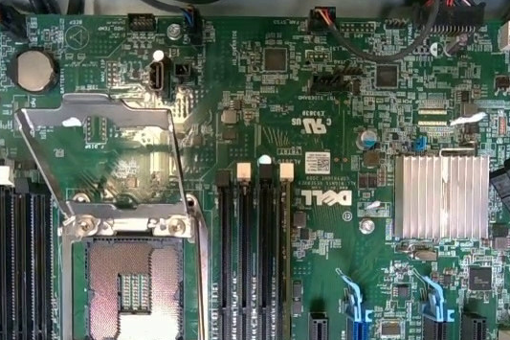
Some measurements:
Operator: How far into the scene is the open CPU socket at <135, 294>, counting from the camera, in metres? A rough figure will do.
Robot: 0.20
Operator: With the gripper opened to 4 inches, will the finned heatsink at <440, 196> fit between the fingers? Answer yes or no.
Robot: yes
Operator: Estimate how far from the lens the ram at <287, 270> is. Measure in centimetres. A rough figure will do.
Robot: 20
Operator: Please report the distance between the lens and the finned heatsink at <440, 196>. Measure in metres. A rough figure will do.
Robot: 0.19
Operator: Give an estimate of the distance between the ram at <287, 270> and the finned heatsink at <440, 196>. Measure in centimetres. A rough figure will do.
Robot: 9
